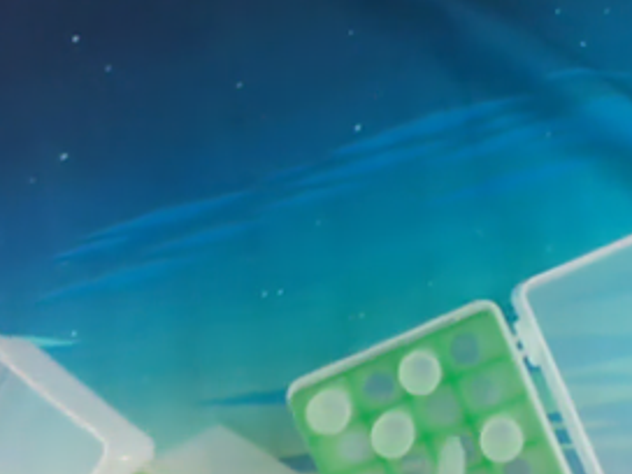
the spot at pixel (331, 458) depth estimate = 39 centimeters
depth at the spot at pixel (256, 170) = 54 centimeters
direct distance the spot at pixel (256, 170)–the spot at pixel (470, 263) = 12 centimeters
lens-to-spot at pixel (231, 159) distance = 54 centimeters
farther from camera (the spot at pixel (470, 263) vs the spot at pixel (489, 470)) = the spot at pixel (470, 263)
